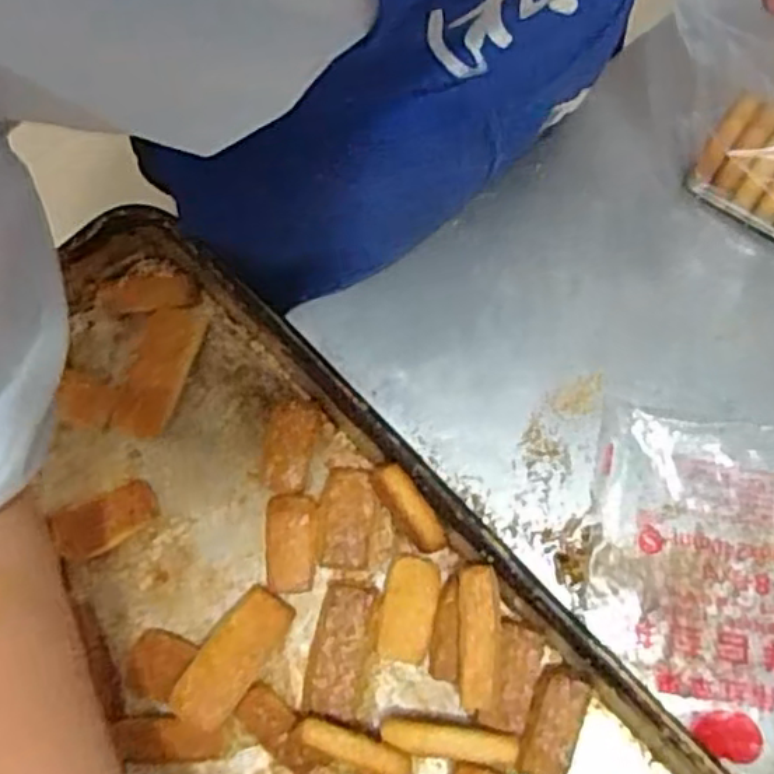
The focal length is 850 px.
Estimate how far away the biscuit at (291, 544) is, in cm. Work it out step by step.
Opposite edges: (288, 493), (291, 594)
Physical span ~ 5.9 cm
Apparent span = sqrt((291 - 288)**2 + (594 - 493)**2) = 101 px
Depth = focal length * physical span / apparent span = 850 * 5.9 / 101 = 49.7 cm
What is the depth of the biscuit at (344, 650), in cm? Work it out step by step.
Opposite edges: (360, 583), (328, 719)
Physical span ~ 7.8 cm
Apparent span = sqrt((360 - 328)**2 + (719 - 583)**2) = 140 px
Depth = focal length * physical span / apparent span = 850 * 7.8 / 140 = 47.4 cm
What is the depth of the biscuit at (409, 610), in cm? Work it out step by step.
Opposite edges: (418, 556), (398, 663)
Physical span ~ 6.2 cm
Apparent span = sqrt((418 - 398)**2 + (663 - 556)**2) = 109 px
Depth = focal length * physical span / apparent span = 850 * 6.2 / 109 = 48.3 cm
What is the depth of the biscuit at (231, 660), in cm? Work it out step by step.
Opposite edges: (278, 597), (182, 723)
Physical span ~ 8.6 cm
Apparent span = sqrt((278 - 182)**2 + (723 - 597)**2) = 158 px
Depth = focal length * physical span / apparent span = 850 * 8.6 / 158 = 46.3 cm
